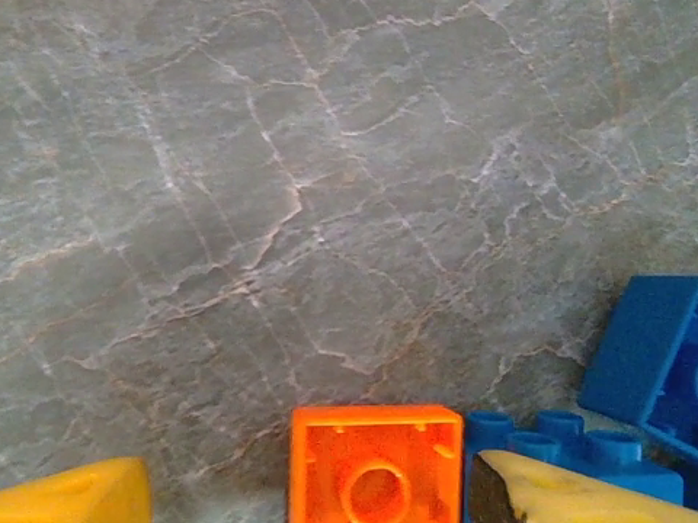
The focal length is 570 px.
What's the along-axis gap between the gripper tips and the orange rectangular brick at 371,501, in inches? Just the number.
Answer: 0.4
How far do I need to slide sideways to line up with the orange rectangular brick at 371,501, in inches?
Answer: right 0.5
